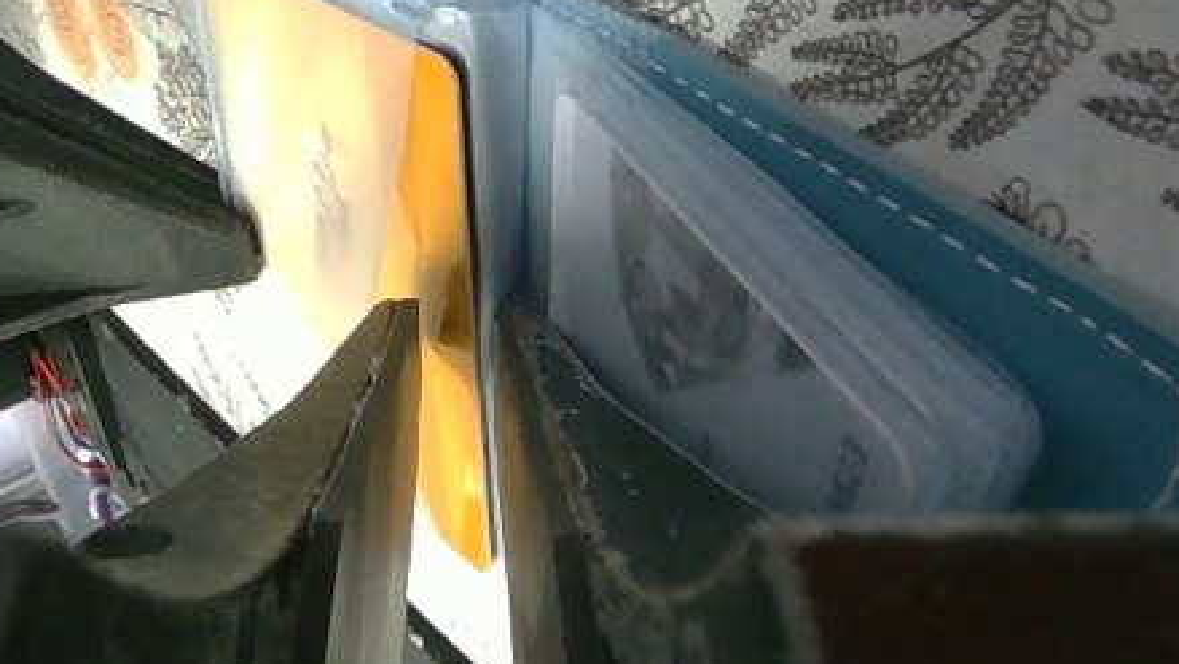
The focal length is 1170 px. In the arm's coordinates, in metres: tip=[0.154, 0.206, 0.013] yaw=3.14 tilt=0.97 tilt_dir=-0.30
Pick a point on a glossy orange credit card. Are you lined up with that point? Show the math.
Glossy orange credit card: at (347, 165)
Spot straight below the gripper: (456, 320)
Offset right in the picture ≈ -0.021 m
Offset up in the picture ≈ 0.014 m
Picture right, in the arm's axes = (cos(yaw), sin(yaw)) = (cos(3.14), sin(3.14)) = (-1.000, 0.002)
Picture up, in the arm's axes = (-sin(yaw), cos(yaw)) = (-0.002, -1.000)
Move = offset right × picture right + offset up × picture up = -0.021 × (-1.000, 0.002) + 0.014 × (-0.002, -1.000) = (0.021, -0.014) m
New position = tip + move = (0.154, 0.206) + (0.021, -0.014) = (0.175, 0.192) m
Distance to move = √(0.021² + (-0.014)²) = 0.025 m
Lined up (within 0.02 m)? 0.025 ≥ 0.02, so no
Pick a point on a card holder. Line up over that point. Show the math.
Card holder: at (925, 224)
Spot straight below the gripper: (456, 320)
Offset right in the picture ≈ 0.051 m
Offset up in the picture ≈ 0.044 m
Picture right, in the arm's axes = (cos(yaw), sin(yaw)) = (cos(3.14), sin(3.14)) = (-1.000, 0.002)
Picture up, in the arm's axes = (-sin(yaw), cos(yaw)) = (-0.002, -1.000)
Move = offset right × picture right + offset up × picture up = 0.051 × (-1.000, 0.002) + 0.044 × (-0.002, -1.000) = (-0.051, -0.044) m
New position = tip + move = (0.154, 0.206) + (-0.051, -0.044) = (0.103, 0.162) m
Distance to move = √((-0.051)² + (-0.044)²) = 0.067 m
Already lined up (within 0.02 m)? 0.067 ≥ 0.02, so no
